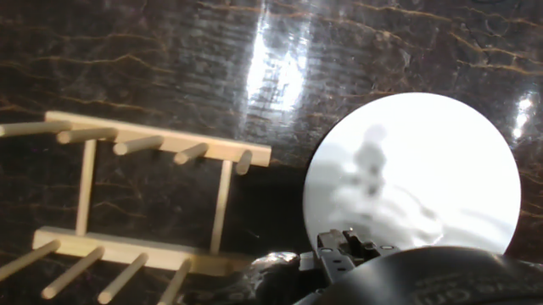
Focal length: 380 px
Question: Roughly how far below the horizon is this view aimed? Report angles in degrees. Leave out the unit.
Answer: 84

